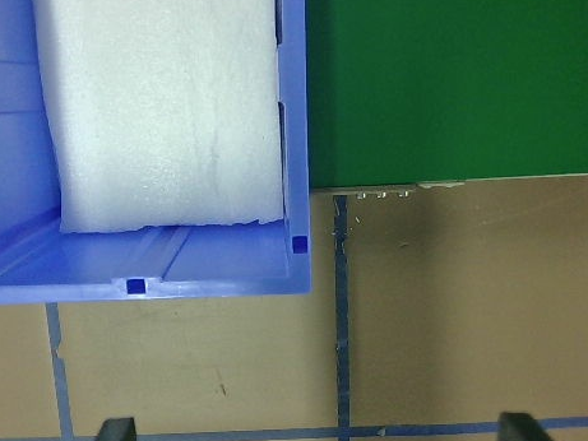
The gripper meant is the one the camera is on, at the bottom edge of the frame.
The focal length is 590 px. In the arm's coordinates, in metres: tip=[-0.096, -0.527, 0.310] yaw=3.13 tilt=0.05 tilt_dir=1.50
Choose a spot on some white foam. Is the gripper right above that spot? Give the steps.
White foam: pixel (153, 1)
Where the gripper would land: (291, 267)
Offset right in the picture ≈ -0.088 m
Offset up in the picture ≈ 0.165 m
Picture right, in the arm's axes = (cos(yaw), sin(yaw)) = (cos(3.13), sin(3.13)) = (-1.000, 0.012)
Picture up, in the arm's axes = (-sin(yaw), cos(yaw)) = (-0.012, -1.000)
Move = offset right × picture right + offset up × picture up = -0.088 × (-1.000, 0.012) + 0.165 × (-0.012, -1.000) = (0.086, -0.166) m
Target = tip + move = (-0.096, -0.527) + (0.086, -0.166) = (-0.010, -0.693) m
Distance to move = √(0.086² + (-0.166)²) = 0.187 m
Lined up (within 0.02 m)? 0.187 ≥ 0.02, so no
